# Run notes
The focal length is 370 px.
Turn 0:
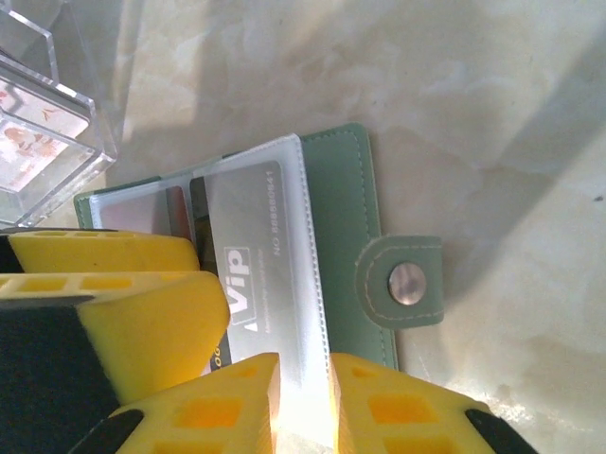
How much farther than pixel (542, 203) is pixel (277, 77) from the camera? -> 1.5 inches.
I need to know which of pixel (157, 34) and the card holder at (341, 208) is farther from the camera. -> Pixel (157, 34).
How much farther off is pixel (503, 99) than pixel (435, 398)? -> 1.4 inches.
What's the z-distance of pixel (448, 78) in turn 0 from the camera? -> 4.3 inches.
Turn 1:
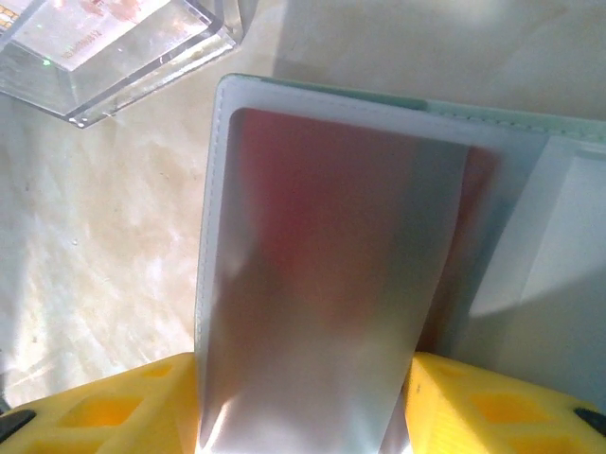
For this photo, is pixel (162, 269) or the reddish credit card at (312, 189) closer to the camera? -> The reddish credit card at (312, 189).
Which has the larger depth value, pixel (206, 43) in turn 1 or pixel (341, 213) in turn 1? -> Pixel (206, 43) in turn 1.
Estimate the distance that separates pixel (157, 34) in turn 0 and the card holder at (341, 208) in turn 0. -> 4.7 inches.
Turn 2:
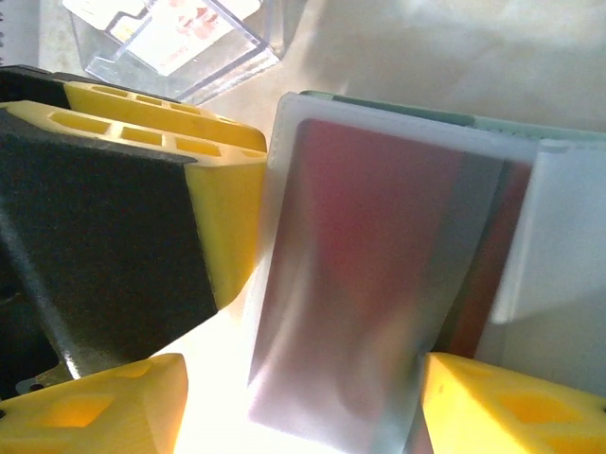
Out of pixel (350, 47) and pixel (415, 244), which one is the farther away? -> Pixel (350, 47).
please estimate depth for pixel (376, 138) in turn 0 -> 4.8 inches.
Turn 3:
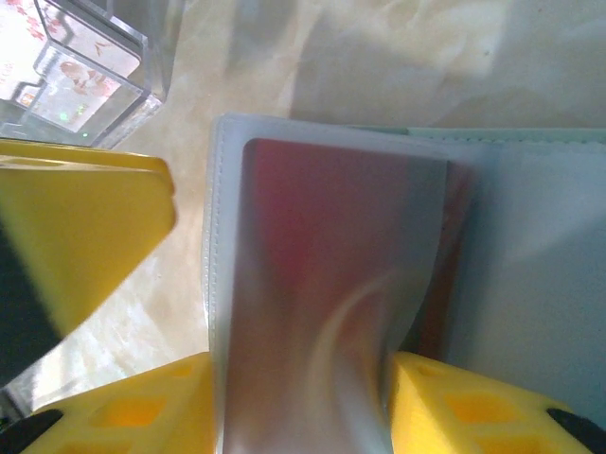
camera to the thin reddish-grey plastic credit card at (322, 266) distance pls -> 3.1 inches.
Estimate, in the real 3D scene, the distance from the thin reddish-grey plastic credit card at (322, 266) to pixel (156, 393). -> 1.6 inches.
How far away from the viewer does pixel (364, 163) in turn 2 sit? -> 3.3 inches.
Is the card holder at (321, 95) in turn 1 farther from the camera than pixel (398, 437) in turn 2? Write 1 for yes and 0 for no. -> 0
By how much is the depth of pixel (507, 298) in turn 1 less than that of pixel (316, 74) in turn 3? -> 1.6 inches.
